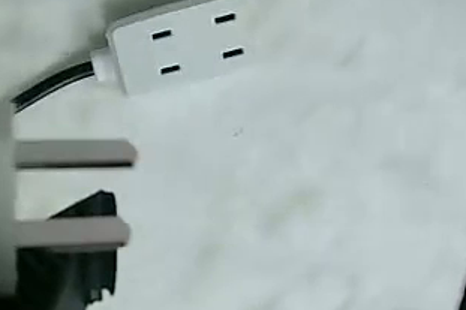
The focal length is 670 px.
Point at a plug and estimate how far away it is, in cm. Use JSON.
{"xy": [186, 41], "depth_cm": 23.4}
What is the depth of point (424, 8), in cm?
25.7
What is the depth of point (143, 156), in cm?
25.2
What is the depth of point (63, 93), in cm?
24.4
